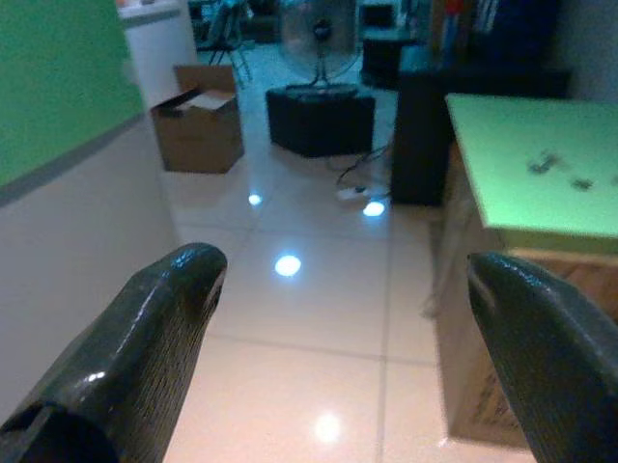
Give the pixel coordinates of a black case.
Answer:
(321,119)

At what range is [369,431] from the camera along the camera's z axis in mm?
839

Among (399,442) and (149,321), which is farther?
(399,442)

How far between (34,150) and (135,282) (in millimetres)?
609

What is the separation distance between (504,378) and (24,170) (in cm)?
64.5

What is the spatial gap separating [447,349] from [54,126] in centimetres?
87.7

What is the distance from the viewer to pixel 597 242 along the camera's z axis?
20.52 inches

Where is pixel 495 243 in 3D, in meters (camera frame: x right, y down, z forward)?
(0.271, 0.011, 0.582)

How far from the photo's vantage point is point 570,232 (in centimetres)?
52.2

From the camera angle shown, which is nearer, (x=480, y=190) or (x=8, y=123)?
(x=8, y=123)

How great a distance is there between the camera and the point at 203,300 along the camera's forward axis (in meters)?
0.087

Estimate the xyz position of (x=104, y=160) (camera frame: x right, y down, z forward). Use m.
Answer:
(-0.376, -0.136, 0.697)

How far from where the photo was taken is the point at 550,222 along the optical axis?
1.766 ft

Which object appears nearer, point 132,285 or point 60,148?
point 132,285

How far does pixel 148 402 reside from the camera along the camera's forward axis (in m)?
0.065

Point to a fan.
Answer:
(319, 28)

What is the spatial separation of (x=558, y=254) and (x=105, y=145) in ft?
2.465

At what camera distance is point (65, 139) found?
59.8 centimetres

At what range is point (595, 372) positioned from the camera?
0.194 ft
